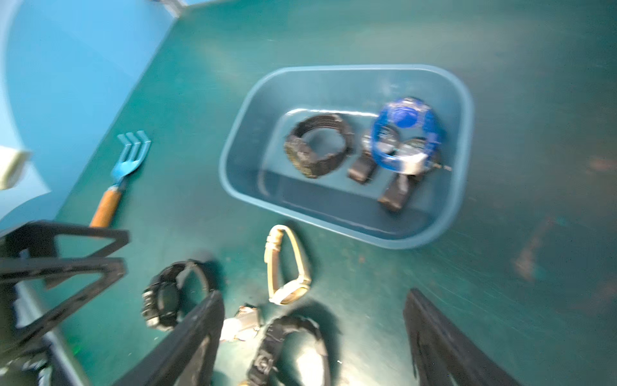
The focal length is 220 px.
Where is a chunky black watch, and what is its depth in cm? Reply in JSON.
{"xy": [313, 165], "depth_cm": 24.5}
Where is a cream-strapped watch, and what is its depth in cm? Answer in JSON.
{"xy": [286, 295], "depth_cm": 21.6}
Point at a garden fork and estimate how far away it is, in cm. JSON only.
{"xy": [127, 164], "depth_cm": 44.4}
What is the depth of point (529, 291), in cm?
17.8
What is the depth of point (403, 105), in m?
0.233
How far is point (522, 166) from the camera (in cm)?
20.7
